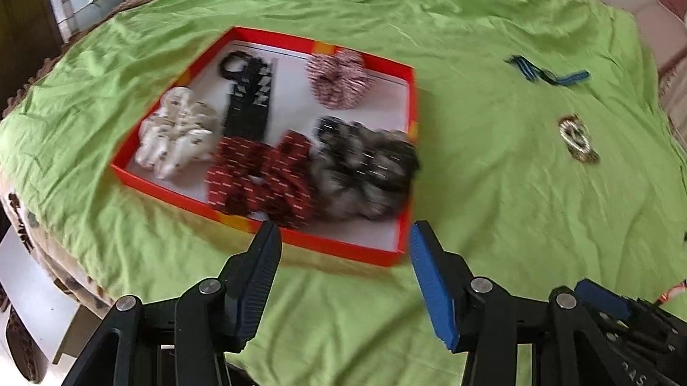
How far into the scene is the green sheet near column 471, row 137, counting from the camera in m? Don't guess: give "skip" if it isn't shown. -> About 0.347 m.
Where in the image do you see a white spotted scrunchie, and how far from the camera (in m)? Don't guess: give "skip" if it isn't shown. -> column 177, row 139, 0.241 m
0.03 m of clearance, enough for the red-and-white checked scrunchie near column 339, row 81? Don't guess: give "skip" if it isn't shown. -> No.
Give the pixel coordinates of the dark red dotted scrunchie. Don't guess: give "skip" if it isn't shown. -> column 262, row 180
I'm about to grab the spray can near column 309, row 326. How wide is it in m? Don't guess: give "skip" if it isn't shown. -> skip
